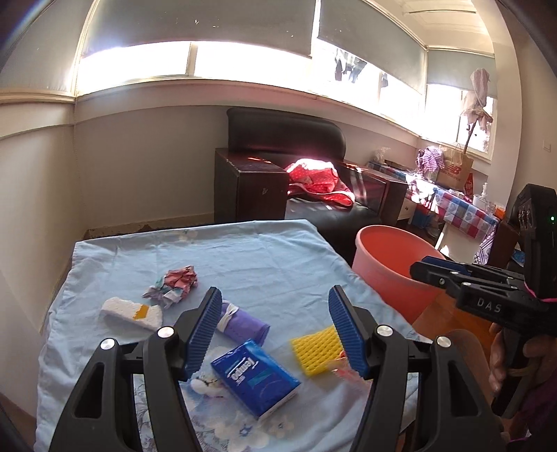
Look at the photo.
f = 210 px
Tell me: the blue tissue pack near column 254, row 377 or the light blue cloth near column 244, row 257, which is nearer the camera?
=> blue tissue pack
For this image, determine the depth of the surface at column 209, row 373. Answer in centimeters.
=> 18.5
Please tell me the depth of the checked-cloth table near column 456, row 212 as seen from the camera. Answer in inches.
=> 44.3
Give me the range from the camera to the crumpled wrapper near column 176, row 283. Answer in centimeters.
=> 26.3
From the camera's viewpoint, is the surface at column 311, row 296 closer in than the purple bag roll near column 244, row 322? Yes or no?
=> No.
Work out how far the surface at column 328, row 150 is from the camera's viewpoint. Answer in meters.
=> 1.309
